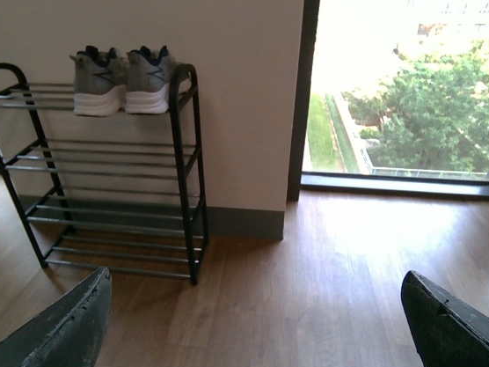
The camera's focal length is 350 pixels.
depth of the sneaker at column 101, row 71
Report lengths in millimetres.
700
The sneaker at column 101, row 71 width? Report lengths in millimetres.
104
